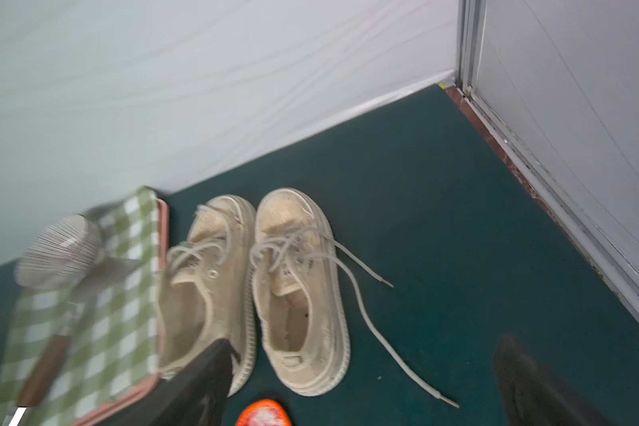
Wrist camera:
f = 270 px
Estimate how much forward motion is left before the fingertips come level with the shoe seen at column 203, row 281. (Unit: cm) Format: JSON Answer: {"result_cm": 18.0}
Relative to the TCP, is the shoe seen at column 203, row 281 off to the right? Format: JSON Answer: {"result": false}
